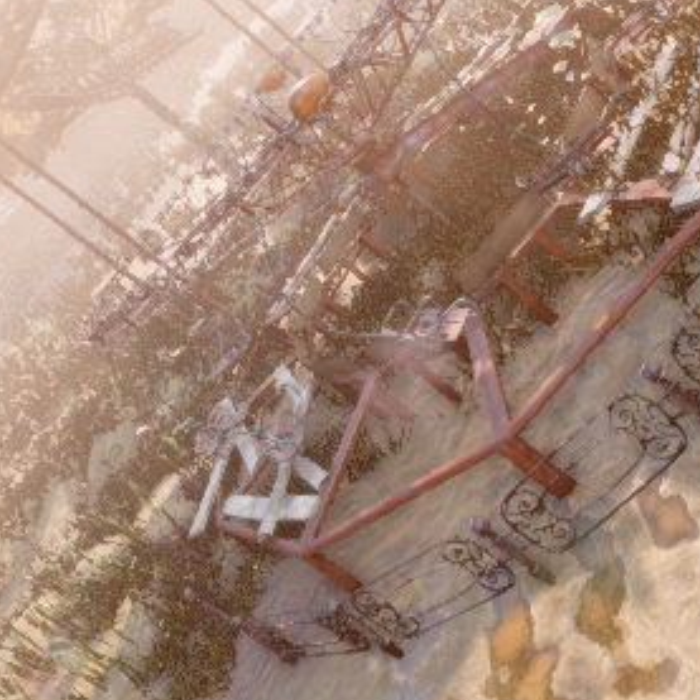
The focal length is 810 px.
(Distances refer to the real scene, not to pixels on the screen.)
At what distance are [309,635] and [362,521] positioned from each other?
2.10 metres

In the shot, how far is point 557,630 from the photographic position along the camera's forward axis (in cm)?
748

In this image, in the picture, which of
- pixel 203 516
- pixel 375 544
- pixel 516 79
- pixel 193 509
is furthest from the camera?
pixel 193 509

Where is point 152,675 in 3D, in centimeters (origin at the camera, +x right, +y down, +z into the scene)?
(-321, 501, 1374)

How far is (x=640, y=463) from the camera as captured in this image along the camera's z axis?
7797mm

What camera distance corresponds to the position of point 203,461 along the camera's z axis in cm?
1773

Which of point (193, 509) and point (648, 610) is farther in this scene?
point (193, 509)

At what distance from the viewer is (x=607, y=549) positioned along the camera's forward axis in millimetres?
7537

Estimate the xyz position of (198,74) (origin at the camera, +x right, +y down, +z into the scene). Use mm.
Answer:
(-11938, -21700, 59720)

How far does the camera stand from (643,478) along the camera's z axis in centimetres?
768

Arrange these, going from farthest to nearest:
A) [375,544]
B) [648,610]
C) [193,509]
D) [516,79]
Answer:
[193,509] → [516,79] → [375,544] → [648,610]

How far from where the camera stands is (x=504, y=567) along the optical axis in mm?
7793

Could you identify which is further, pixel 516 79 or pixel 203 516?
pixel 516 79

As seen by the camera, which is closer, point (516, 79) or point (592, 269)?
point (592, 269)

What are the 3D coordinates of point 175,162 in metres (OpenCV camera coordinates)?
(-9.86, -10.66, 43.59)

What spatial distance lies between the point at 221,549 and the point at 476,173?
7.70 meters

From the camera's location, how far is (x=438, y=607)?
27.3ft

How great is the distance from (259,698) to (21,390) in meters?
28.8

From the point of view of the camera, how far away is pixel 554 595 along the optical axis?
7699mm

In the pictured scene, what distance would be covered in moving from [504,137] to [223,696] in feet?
30.9

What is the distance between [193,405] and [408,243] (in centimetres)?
838

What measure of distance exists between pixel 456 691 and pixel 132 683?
8588mm

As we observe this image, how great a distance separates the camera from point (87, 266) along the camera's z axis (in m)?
42.2
